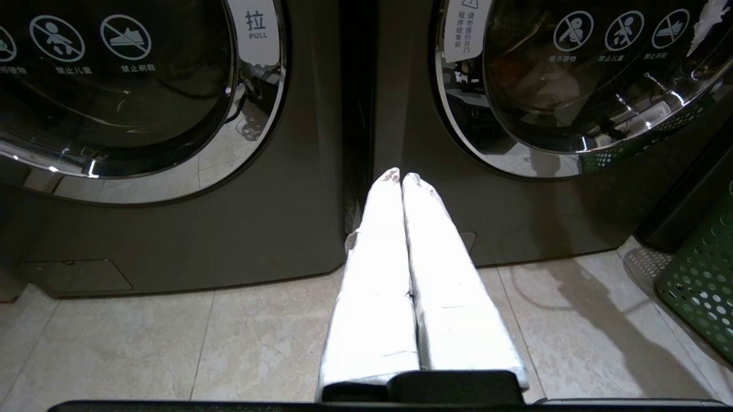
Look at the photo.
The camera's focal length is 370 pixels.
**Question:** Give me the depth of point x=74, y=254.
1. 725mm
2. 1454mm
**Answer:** 1

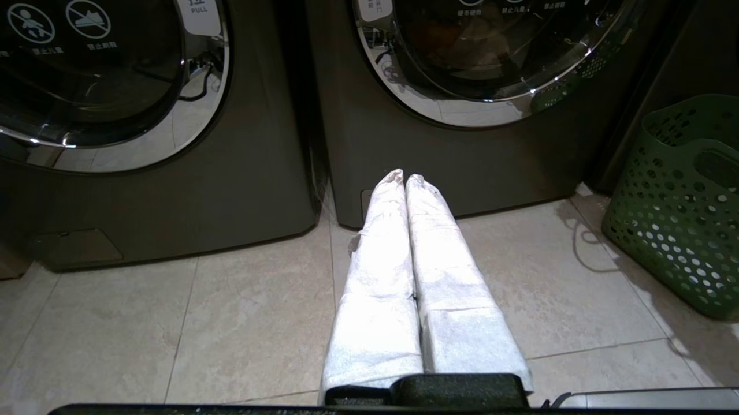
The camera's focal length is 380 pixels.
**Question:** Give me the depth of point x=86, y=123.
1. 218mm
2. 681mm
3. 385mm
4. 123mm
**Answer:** 2

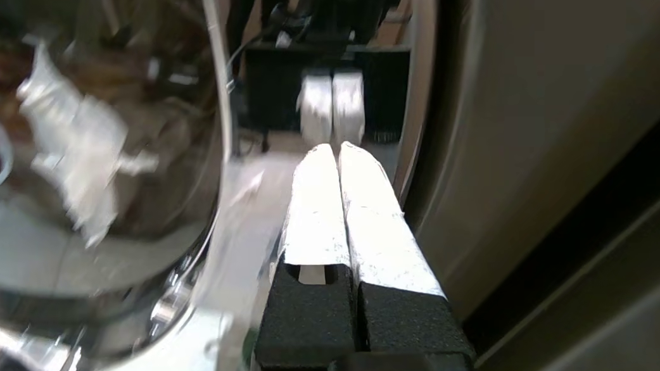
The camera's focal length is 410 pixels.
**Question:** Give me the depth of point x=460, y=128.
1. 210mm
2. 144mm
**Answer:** 2

